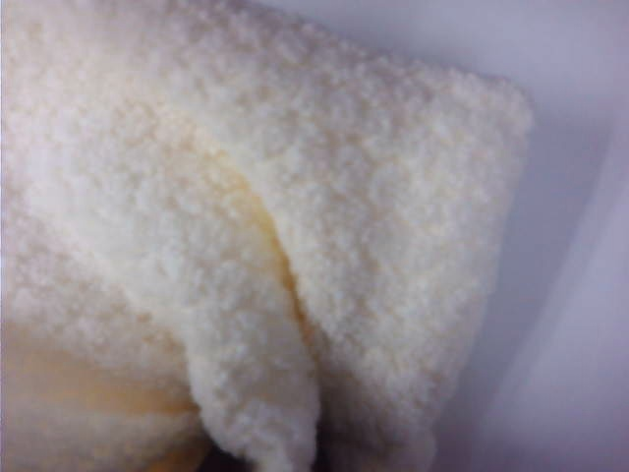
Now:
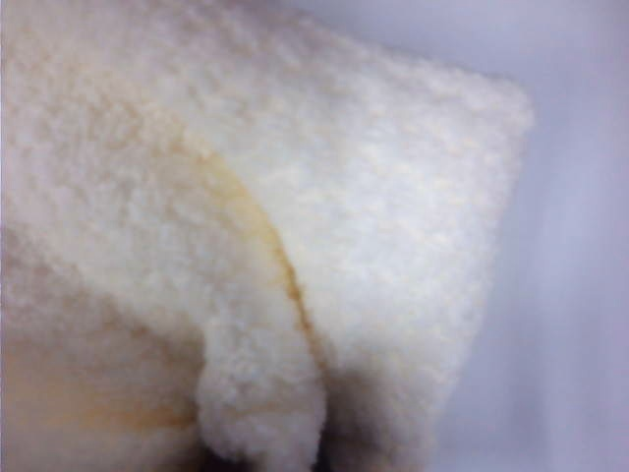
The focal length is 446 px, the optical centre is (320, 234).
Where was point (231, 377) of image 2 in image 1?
moved
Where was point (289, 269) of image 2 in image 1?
moved
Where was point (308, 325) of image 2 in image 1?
moved
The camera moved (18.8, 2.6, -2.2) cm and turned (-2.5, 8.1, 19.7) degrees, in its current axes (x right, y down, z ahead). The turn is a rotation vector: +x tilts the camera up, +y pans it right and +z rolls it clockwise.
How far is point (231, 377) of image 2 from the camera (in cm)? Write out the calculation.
In image 1: it moved, so can't triangulate
Depth ≈ 7.9 cm
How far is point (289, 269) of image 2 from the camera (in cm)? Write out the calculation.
In image 1: it moved, so can't triangulate
Depth ≈ 9.0 cm
